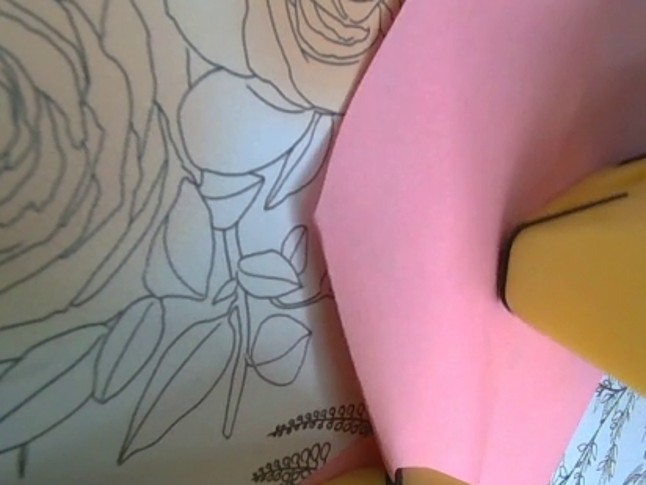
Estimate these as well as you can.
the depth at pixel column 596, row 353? The depth is 9.2 cm.
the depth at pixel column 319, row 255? The depth is 7.7 cm.
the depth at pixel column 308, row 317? The depth is 7.7 cm.
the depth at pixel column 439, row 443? The depth is 9.9 cm.
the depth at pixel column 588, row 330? The depth is 9.2 cm.
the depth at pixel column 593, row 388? The depth is 14.5 cm.
